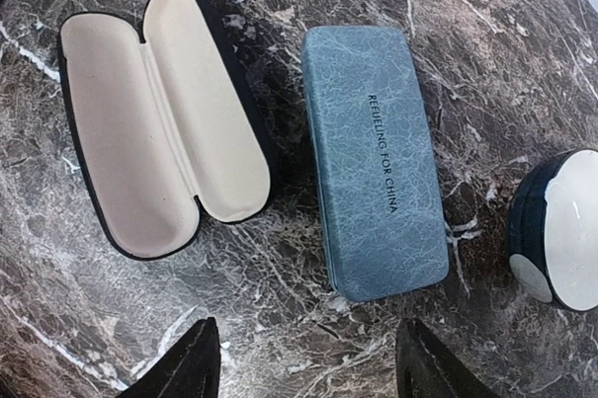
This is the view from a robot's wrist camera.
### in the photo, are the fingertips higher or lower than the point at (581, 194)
Lower.

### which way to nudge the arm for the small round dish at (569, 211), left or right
Right.

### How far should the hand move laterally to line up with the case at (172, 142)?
82 mm to the left.

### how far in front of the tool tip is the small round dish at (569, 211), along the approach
75 mm.

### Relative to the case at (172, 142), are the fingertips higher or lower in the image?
Lower.

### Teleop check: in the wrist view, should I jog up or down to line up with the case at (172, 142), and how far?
17 mm up.

